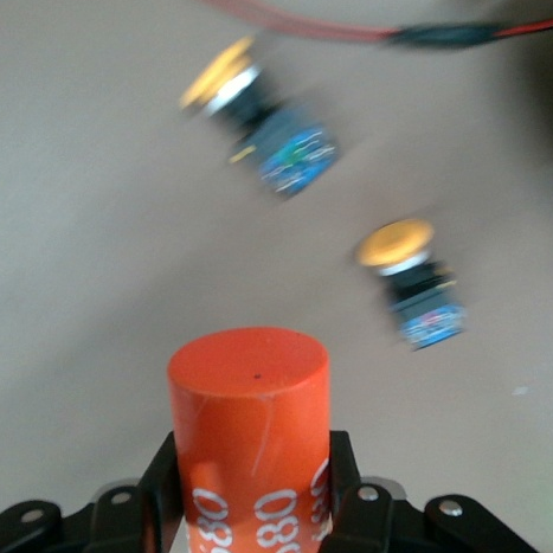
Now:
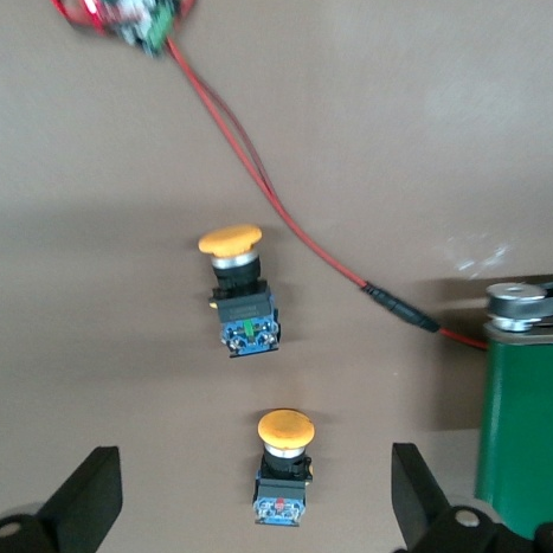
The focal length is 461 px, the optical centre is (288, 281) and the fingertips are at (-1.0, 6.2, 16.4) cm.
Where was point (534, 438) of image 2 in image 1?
out of view
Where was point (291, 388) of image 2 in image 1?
[380, 199]
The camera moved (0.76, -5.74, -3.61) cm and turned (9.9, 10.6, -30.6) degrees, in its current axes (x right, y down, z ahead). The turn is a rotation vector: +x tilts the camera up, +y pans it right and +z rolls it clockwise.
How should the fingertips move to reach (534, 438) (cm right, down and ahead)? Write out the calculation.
Match in image 1: out of view, so can't triangulate
Depth ≈ 26.6 cm
Right of the camera ≈ 14.4 cm
Down from the camera ≈ 9.2 cm
From the fingertips = (right, down, depth) - fingertips = (14.4, 9.2, 26.6) - (-1.0, 6.2, 16.4) = (15.4, 3.0, 10.2) cm
Between the fingers? no
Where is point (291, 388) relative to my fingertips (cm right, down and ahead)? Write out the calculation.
Match in image 1: (380, 199)
Lens distortion: small
Without the rotation = (380, 199) rotated by (-9.9, -10.6, 30.6) degrees = (304, 311)
Shift in y = 311 - 388 = -77 px
Pixels from centre = 311 - 281 = 30 px
Depth = (focal length × move down - pixels from centre × move ahead) / shift = (461 × (-5.74) - 30 × (-3.61)) / (-77) = (-2646.14 - (-108.3)) / (-77) = -2537.84 / (-77) = 33.0 cm
Right of the camera = (x - centre x) × depth / focal length = (291 - 288) × 33.0 / 461 = 0.2 cm
Down from the camera = (y - centre y) × depth / focal length = (388 - 281) × 33.0 / 461 = 7.7 cm
From the fingertips = (right, down, depth) - fingertips = (0.2, 7.7, 33.0) - (-1.0, 6.2, 16.4) = (1.2, 1.5, 16.6) cm
Between the fingers? no
